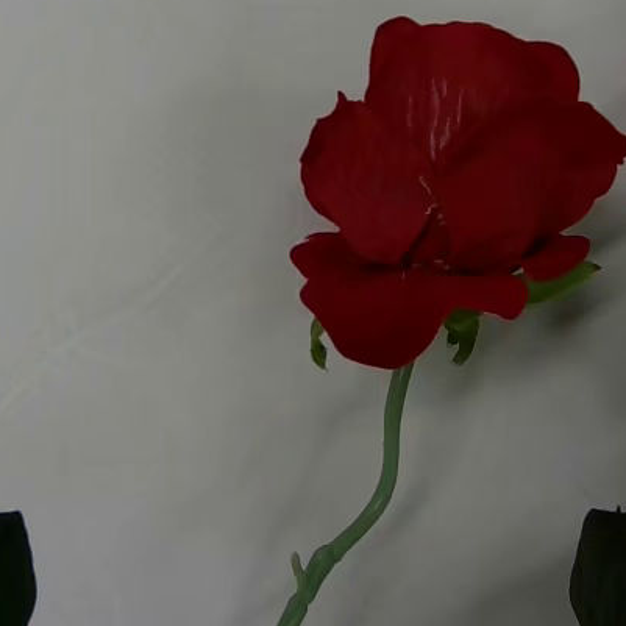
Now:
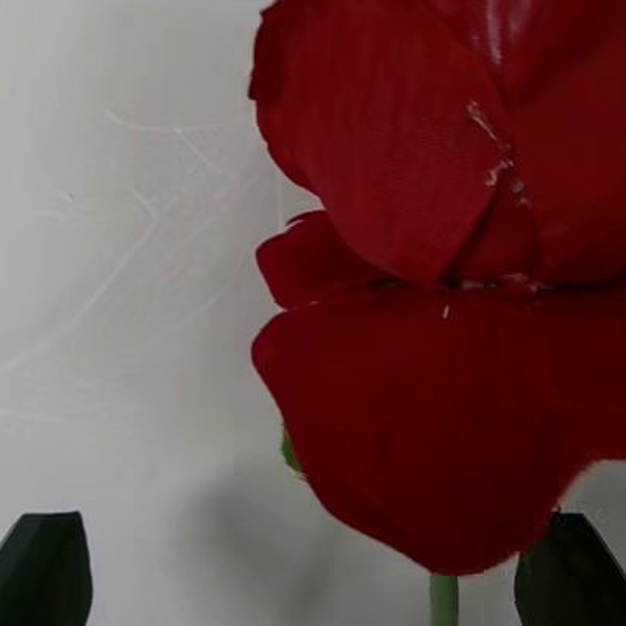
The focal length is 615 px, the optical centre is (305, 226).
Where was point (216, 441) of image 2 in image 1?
[241, 380]
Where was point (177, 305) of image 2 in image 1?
[221, 287]
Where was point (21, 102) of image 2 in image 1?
[123, 144]
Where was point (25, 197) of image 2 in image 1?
[120, 209]
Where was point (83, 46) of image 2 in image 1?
[170, 112]
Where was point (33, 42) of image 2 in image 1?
[135, 106]
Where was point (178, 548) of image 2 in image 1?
[209, 453]
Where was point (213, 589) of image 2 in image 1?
[231, 482]
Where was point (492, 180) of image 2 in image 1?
[428, 212]
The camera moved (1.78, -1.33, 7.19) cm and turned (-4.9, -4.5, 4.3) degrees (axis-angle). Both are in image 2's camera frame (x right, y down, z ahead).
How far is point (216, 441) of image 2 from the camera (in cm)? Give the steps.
In image 1: (241, 380)
Lens distortion: small
Corrected for the turn = (241, 380) rotated by (4.9, 4.5, -4.3) degrees = (300, 327)
Disparity in y = 327 - 441 = -114 px
Pixels from centre = 327 - 226 = 101 px
Depth = (focal length * move down - pixels from centre * move ahead) / disparity = (615 * (-1.33) - 101 * 7.19) / (-114) = (-817.95 - 726.19) / (-114) = -1544.14 / (-114) = 13.5 cm
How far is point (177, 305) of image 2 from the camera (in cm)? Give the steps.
In image 1: (221, 287)
Lens distortion: small
Corrected for the turn = (221, 287) rotated by (4.9, 4.5, -4.3) degrees = (273, 238)
Disparity in x = 273 - 177 = 96 px
Pixels from centre = 273 - 305 = -32 px
Depth = (focal length * move right - pixels from centre * move ahead) / disparity = (615 * 1.78 - (-32) * 7.19) / 96 = (1094.7 - (-230.08)) / 96 = 1324.78 / 96 = 13.8 cm
